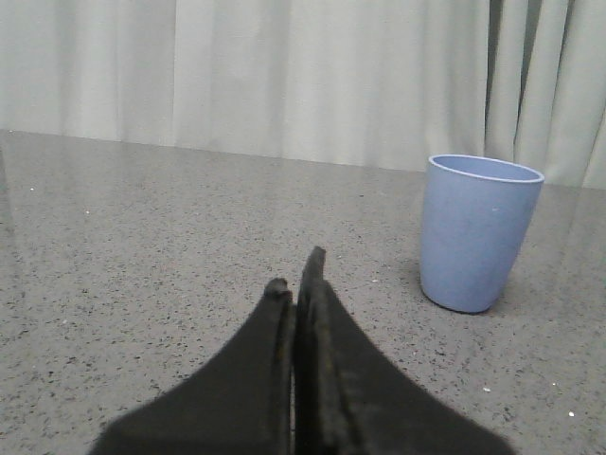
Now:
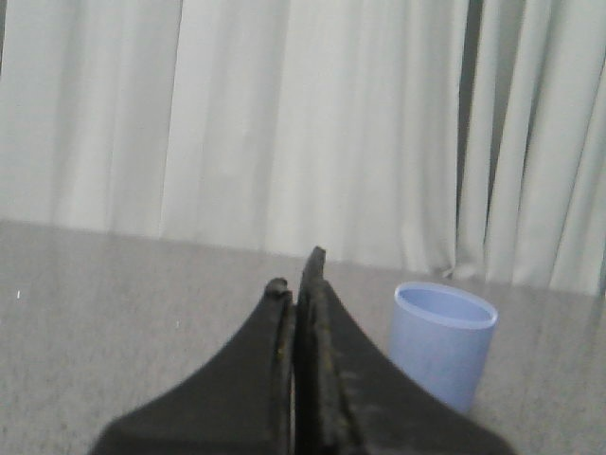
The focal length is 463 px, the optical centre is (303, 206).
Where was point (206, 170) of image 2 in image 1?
[217, 71]
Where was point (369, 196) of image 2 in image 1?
[392, 93]
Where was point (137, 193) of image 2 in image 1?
[147, 100]
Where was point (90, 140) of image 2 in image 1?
[92, 43]
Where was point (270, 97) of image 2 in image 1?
out of view
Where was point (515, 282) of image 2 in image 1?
[547, 178]
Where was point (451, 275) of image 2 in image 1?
hidden
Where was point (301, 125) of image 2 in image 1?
[316, 15]
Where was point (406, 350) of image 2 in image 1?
[441, 218]
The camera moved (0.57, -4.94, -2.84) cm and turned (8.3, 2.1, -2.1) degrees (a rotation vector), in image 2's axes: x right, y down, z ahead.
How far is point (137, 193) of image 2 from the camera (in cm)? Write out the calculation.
Match in image 1: (147, 100)
Lens distortion: small
Without the rotation = (147, 100) rotated by (-8.3, -2.1, 2.1) degrees = (134, 162)
Parallax in y = 162 - 193 = -31 px
Pixels from centre = 162 - 206 = -44 px
Depth = (focal length * move down - pixels from centre * move ahead) / parallax = (463 * (-4.94) - (-44) * (-2.84)) / (-31) = (-2287.22 - 124.96) / (-31) = -2412.18 / (-31) = 77.8 cm
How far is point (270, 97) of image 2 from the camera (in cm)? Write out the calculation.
Match in image 1: out of view, so can't triangulate
Depth ≈ 77.5 cm
